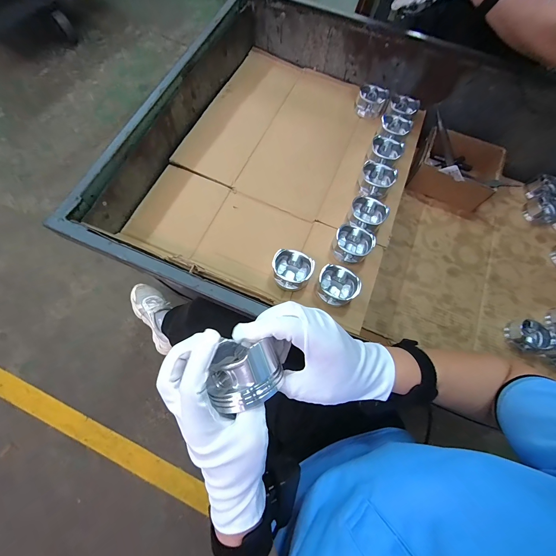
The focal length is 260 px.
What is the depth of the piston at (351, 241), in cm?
53.5
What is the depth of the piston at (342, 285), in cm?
50.3
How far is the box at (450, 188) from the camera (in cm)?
71.6
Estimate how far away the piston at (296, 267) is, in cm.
51.3
